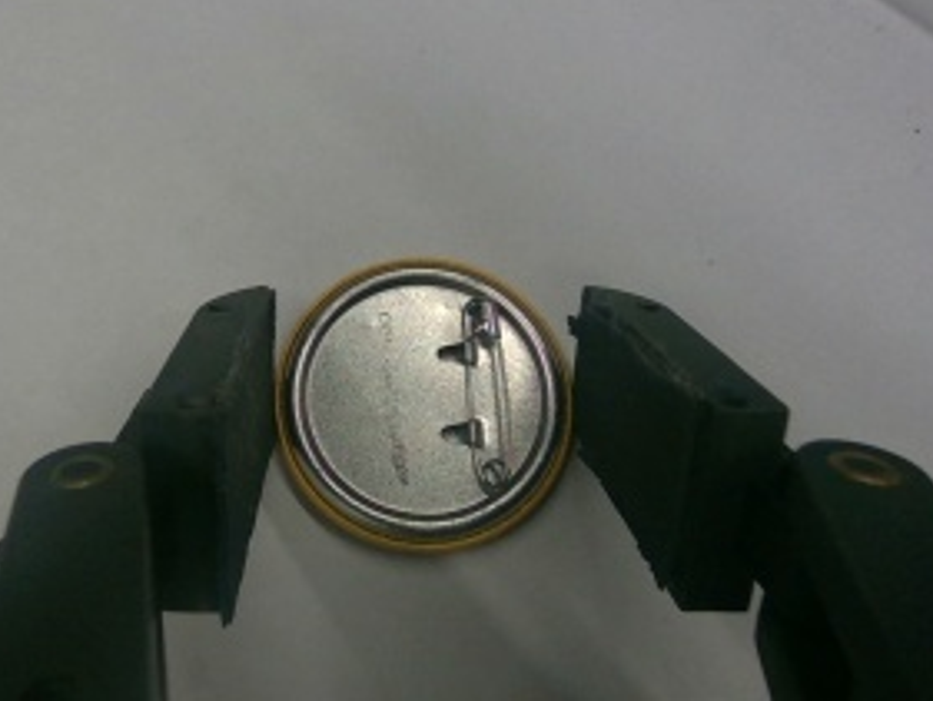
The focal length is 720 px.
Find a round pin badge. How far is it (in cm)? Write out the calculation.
Pixel: (423, 377)
Opposite edges: (424, 264), (424, 549)
Apparent size = 549 - 264 = 285 px
Physical size: about 4.3 cm
Depth = focal length * physical size / apparent size = 720 * 4.3 / 285 = 10.9 cm
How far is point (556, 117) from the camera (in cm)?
12.8
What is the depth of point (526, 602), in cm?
10.1
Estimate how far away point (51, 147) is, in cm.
12.9
